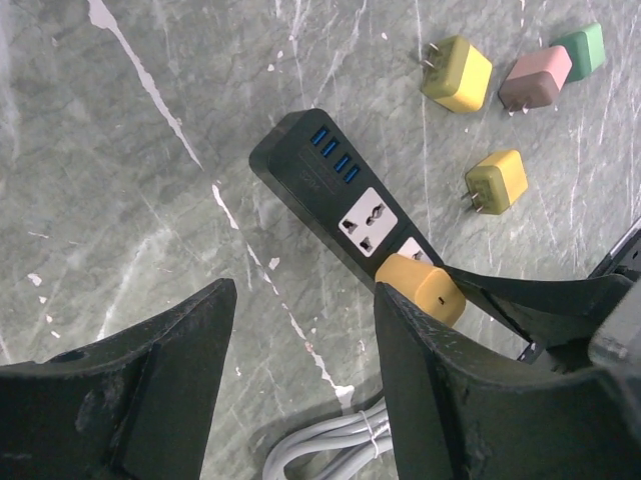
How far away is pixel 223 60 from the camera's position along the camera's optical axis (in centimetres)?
22.4

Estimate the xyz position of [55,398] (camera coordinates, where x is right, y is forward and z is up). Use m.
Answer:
(-0.035, 0.051, -0.021)

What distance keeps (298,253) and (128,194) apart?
0.110m

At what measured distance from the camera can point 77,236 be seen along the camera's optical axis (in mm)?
199

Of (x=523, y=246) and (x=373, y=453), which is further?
(x=523, y=246)

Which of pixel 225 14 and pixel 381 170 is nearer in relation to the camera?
pixel 225 14

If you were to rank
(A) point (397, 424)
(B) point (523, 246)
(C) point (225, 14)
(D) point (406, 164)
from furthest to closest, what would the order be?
(B) point (523, 246) > (D) point (406, 164) > (C) point (225, 14) > (A) point (397, 424)

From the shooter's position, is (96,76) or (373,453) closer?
(96,76)

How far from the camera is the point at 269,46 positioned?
23.6cm

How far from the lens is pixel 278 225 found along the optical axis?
0.255m

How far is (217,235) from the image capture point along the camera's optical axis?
236 mm

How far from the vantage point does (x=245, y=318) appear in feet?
0.828

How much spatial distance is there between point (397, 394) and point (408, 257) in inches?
6.70

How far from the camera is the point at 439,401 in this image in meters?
0.076

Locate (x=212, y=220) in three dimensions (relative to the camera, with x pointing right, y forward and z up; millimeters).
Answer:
(-63, 233, 13)

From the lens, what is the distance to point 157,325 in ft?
0.316

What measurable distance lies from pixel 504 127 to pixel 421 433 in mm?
338

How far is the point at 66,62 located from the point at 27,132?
0.039m

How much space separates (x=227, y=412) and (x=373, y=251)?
5.61 inches

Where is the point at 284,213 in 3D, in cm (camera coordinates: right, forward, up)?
(-2.2, 25.6, 1.9)

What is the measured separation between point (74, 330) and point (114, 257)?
4.3 centimetres

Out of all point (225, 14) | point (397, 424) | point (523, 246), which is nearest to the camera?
point (397, 424)

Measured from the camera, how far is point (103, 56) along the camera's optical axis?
0.194 metres
